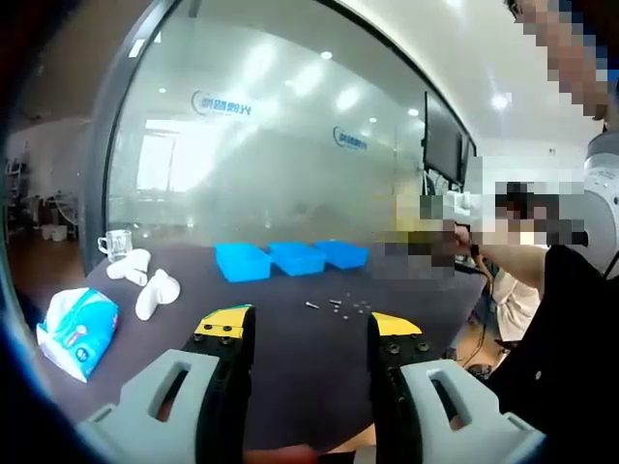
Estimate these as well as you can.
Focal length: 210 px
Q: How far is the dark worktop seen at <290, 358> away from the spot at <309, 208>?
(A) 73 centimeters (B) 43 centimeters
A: A
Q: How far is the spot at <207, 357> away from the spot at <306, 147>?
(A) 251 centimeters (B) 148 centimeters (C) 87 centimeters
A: C
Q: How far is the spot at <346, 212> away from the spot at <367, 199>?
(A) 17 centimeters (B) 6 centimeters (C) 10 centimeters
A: A
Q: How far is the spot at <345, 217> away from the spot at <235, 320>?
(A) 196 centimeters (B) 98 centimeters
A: B
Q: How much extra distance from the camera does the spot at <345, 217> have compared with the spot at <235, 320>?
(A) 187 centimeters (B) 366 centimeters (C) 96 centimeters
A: C
